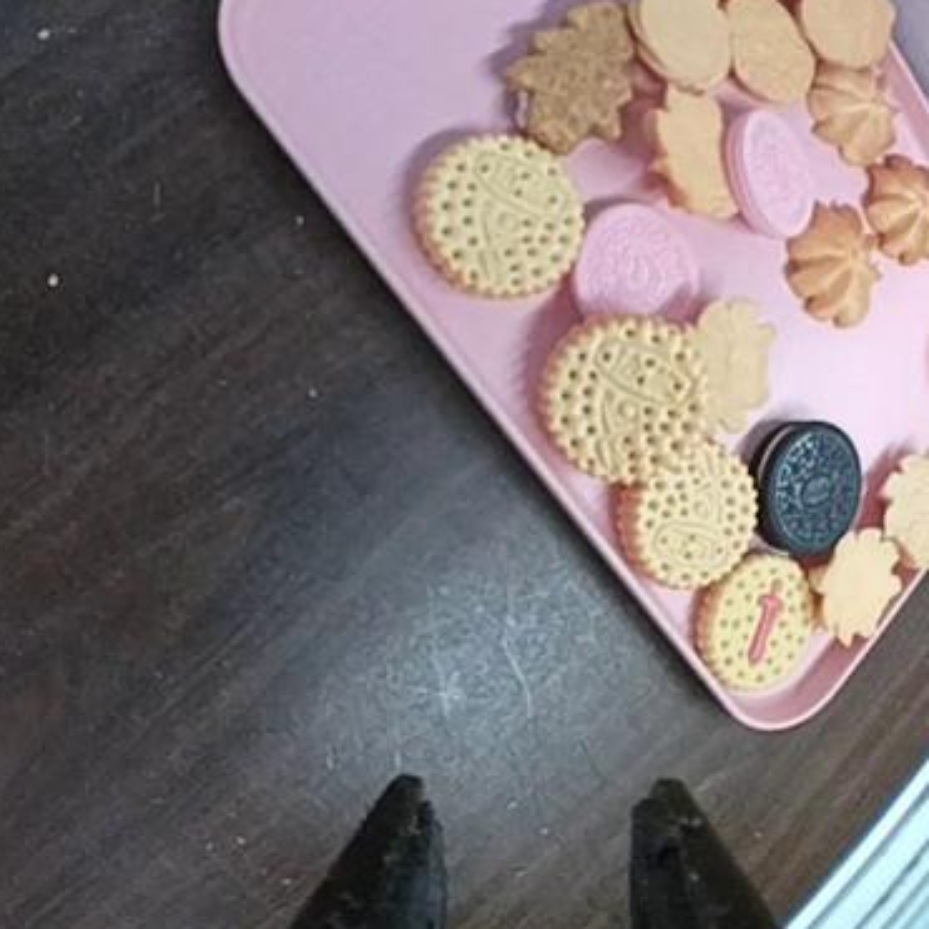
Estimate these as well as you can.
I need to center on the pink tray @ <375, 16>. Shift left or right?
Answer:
left
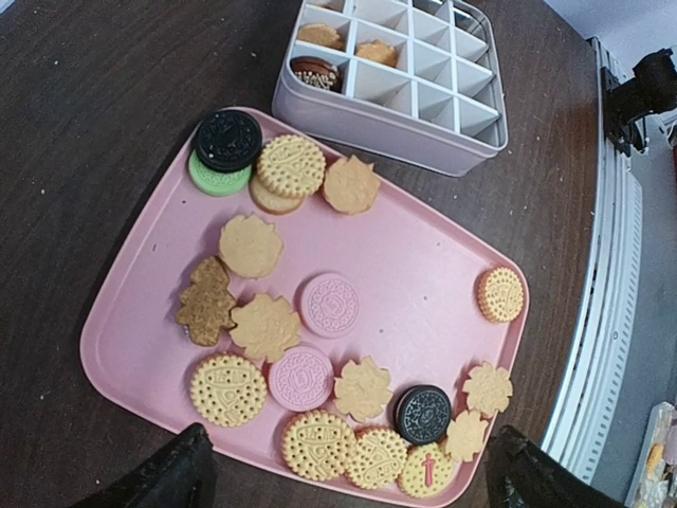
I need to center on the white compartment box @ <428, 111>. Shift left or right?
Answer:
right
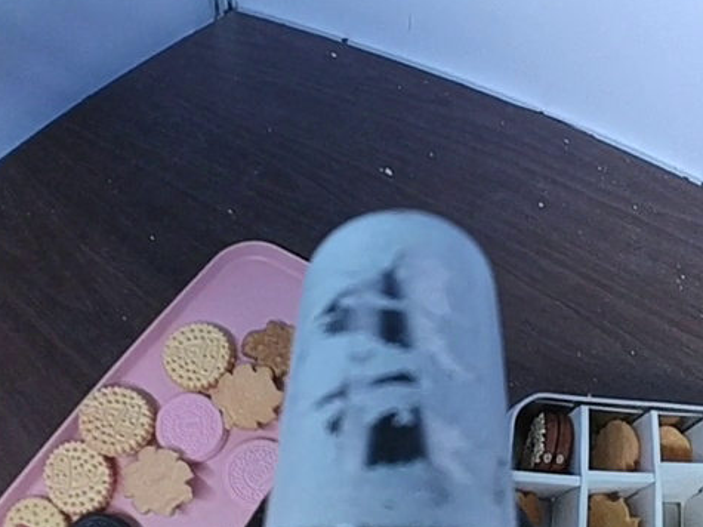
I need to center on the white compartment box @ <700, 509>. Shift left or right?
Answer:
right
